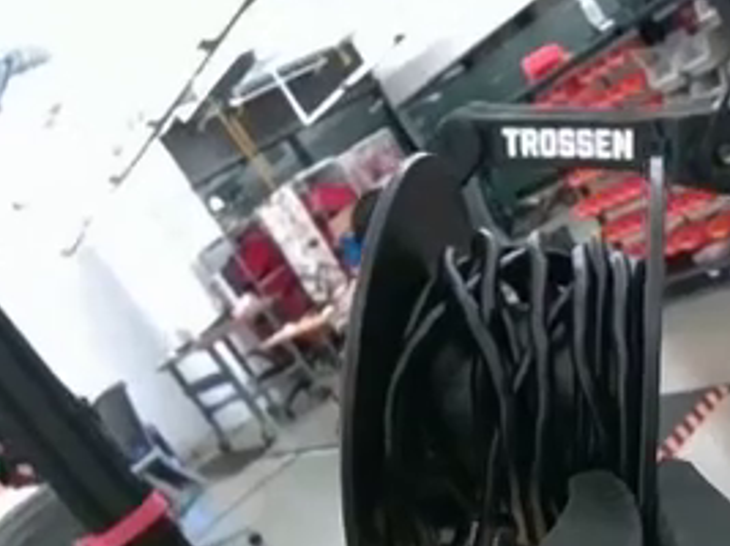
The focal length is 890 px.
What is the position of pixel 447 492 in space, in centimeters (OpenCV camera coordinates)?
(1.0, 2.7, 10.9)

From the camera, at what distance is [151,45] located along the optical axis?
5304 mm

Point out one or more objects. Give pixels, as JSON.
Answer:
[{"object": "disc", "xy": [392, 339]}]

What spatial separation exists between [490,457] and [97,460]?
1.695 feet

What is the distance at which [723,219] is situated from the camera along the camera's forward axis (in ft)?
12.28

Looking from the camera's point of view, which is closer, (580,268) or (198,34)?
(580,268)

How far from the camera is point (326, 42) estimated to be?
581.6 cm

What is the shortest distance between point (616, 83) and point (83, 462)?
3.52 metres

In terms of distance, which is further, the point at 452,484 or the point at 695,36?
the point at 695,36

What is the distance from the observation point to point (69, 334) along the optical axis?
5715 mm

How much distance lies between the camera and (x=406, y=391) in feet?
0.36

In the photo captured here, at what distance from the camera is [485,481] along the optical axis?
0.360ft

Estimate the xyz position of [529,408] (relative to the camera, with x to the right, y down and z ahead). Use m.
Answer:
(0.021, 0.017, 0.110)

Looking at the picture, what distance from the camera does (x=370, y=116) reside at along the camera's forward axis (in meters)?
5.83

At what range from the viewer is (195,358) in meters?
5.89

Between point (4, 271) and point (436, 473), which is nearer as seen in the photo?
point (436, 473)

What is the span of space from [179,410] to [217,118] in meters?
1.82

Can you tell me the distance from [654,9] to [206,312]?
11.138 ft
